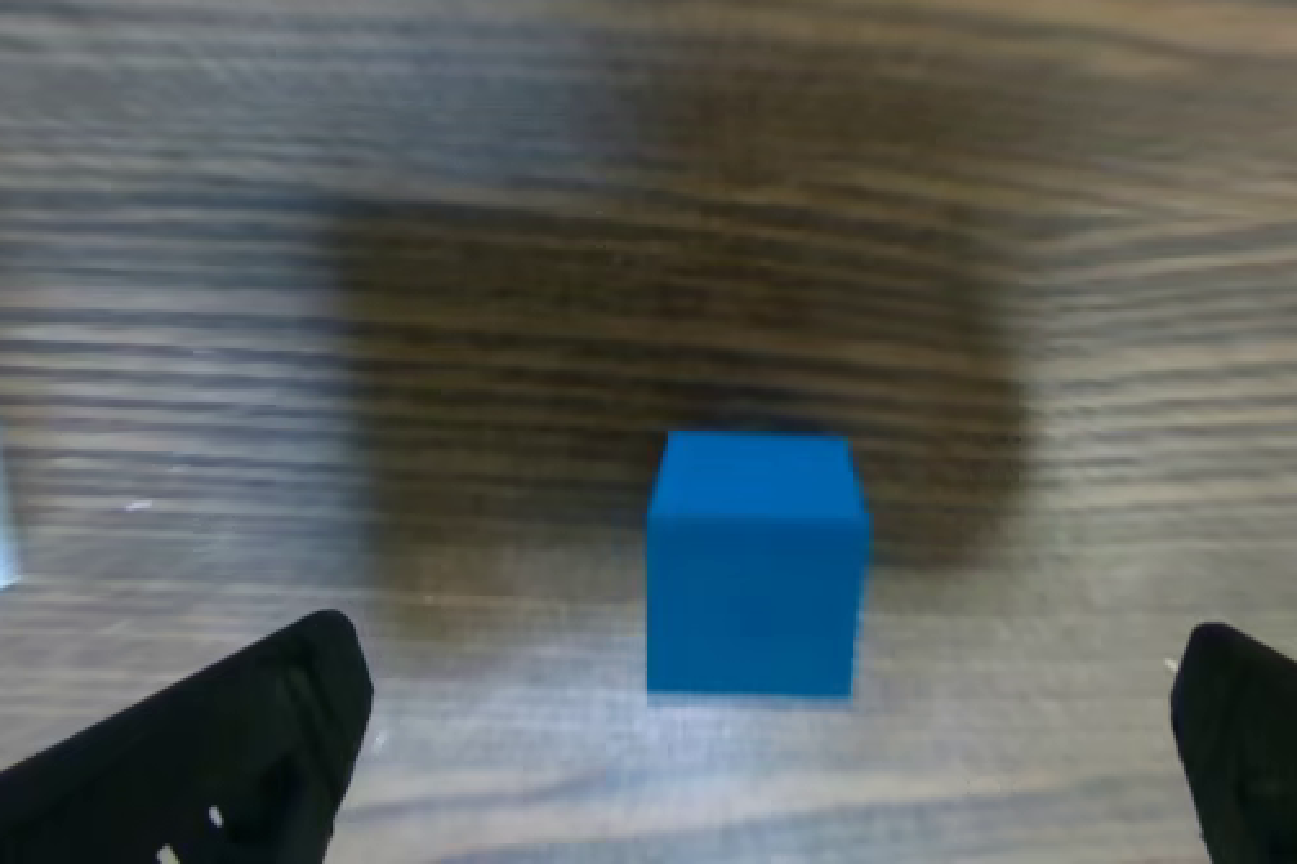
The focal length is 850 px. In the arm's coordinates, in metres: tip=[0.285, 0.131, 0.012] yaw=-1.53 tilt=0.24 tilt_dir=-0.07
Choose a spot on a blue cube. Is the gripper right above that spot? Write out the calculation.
Blue cube: pixel (756, 563)
Where the gripper would land: (769, 656)
Gap right in the image: about -0.001 m
Gap up in the image: about 0.013 m
Image right, in the arm's axes = (cos(yaw), sin(yaw)) = (cos(-1.53), sin(-1.53)) = (0.041, -0.999)
Image up, in the arm's axes = (-sin(yaw), cos(yaw)) = (0.999, 0.041)
Move = gap right * image right + gap up * image up = -0.001 * (0.041, -0.999) + 0.013 * (0.999, 0.041) = (0.013, 0.002) m
New position = tip + move = (0.285, 0.131) + (0.013, 0.002) = (0.298, 0.133) m
Length of the move = sqrt(0.013^2 + 0.002^2) = 0.013 m
Lined up (within 0.02 m)? 0.013 < 0.02, so yes
